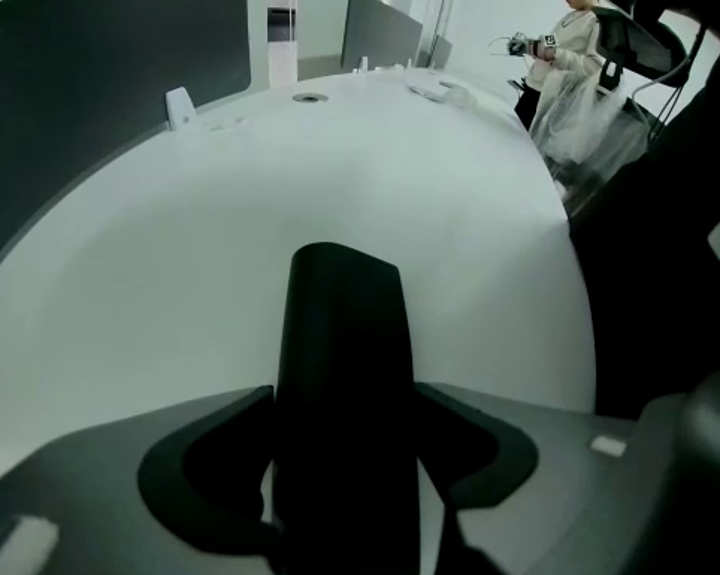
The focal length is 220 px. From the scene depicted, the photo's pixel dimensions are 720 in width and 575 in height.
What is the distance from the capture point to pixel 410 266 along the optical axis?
0.539ft

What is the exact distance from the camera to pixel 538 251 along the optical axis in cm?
20.4

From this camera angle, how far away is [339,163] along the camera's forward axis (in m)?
0.23

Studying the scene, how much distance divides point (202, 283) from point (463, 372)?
0.578 feet

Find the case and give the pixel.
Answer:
[342,380]

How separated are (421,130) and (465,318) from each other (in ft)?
1.07

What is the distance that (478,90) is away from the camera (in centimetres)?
82.5

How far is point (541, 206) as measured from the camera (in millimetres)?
258

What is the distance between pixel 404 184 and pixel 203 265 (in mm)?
199

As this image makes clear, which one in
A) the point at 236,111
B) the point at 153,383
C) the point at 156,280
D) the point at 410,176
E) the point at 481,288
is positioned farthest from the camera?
the point at 236,111

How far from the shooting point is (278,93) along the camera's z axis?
34.7 cm

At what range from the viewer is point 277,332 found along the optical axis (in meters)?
0.12

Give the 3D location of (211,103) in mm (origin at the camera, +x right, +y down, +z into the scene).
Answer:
(-254, -319, 275)

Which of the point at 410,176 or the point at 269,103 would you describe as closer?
the point at 410,176

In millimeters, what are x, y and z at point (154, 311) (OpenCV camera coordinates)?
(-129, 16, 111)

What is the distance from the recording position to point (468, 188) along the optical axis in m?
0.24

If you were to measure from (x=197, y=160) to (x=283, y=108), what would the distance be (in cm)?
19.2

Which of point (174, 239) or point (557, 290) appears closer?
point (174, 239)
